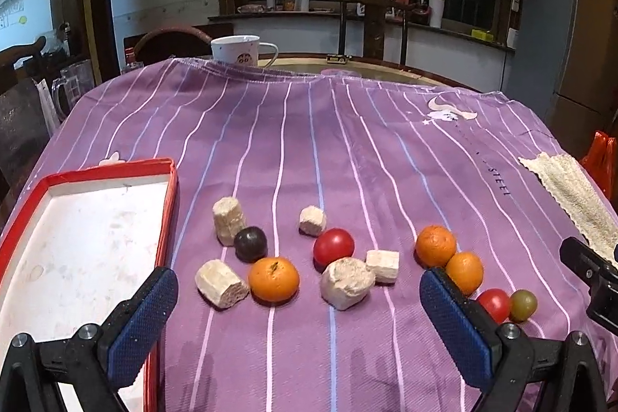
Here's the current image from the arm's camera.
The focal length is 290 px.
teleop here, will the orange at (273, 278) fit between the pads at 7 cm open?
Yes

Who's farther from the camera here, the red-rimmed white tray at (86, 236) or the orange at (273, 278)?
The red-rimmed white tray

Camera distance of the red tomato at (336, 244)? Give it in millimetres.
210 mm

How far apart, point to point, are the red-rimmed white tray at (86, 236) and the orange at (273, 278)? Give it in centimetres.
21.1 cm

